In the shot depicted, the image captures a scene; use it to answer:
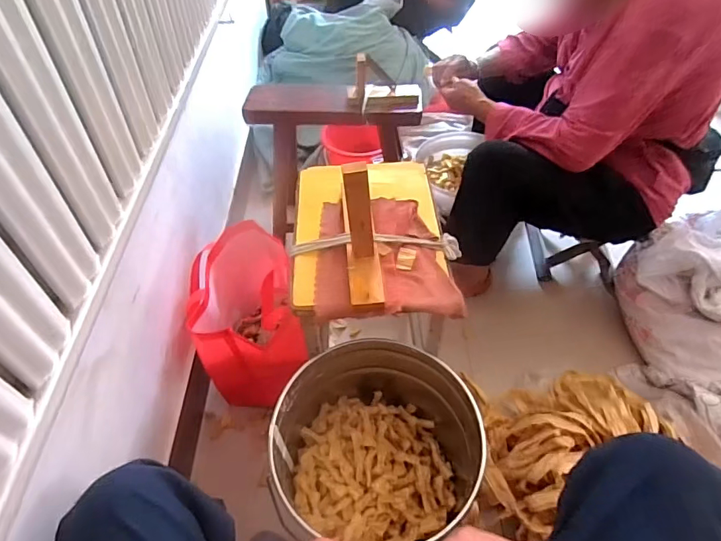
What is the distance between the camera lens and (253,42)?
1725 millimetres

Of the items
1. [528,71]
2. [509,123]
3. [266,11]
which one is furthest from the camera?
[266,11]

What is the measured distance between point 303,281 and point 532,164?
51.2 cm

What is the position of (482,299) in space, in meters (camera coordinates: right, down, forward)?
(0.333, 0.079, 1.236)

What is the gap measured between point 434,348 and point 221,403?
51.2 cm

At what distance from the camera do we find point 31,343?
0.445 meters

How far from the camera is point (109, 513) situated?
44.4 cm

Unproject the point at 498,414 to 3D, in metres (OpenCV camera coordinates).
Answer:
(0.276, 0.286, 0.906)

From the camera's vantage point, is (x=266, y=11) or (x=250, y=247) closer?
(x=250, y=247)

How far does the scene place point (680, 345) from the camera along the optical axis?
3.206 ft

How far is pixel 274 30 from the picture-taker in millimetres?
1793

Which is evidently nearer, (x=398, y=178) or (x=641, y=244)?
(x=398, y=178)

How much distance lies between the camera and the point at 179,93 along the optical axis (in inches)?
33.44

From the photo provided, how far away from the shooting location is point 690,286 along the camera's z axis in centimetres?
92.9

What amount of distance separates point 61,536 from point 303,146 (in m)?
1.235

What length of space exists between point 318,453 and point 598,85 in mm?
774

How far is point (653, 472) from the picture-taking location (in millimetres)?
460

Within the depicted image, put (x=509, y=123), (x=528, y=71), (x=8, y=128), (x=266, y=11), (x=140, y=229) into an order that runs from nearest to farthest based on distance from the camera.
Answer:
(x=8, y=128) → (x=140, y=229) → (x=509, y=123) → (x=528, y=71) → (x=266, y=11)

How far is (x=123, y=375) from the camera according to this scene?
682 millimetres

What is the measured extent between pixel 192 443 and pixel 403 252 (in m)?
0.596

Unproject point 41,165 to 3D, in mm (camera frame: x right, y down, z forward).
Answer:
(-330, -109, 466)

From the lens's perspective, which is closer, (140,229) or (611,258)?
(140,229)

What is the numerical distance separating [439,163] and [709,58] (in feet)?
1.884
